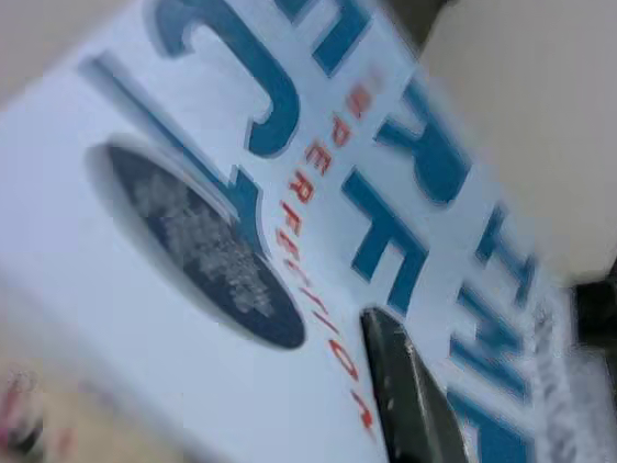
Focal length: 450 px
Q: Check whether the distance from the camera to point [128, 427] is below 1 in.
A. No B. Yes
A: A. No
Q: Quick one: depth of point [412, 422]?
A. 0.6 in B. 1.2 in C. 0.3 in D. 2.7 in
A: D. 2.7 in
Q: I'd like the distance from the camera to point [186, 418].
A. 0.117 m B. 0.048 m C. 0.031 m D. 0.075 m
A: D. 0.075 m
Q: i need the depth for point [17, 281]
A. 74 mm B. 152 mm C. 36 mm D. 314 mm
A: A. 74 mm
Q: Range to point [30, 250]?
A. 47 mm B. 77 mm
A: B. 77 mm
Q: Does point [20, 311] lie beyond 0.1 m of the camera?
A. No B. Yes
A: A. No
